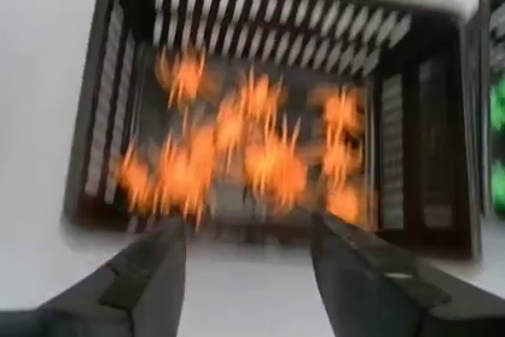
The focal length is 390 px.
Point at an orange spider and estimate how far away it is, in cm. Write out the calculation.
Pixel: (181, 77)
Edge pixels: (161, 83), (204, 66)
Size in pixels = √((204 − 161)² + (83 − 66)²) = 46 px
Actual size ≈ 2.4 cm
Distance from the camera = focal length × actual size / size in pixels = 390 × 2.4 / 46 = 20.3 cm
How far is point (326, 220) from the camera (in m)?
0.098
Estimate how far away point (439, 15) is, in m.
0.177
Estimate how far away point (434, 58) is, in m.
0.188
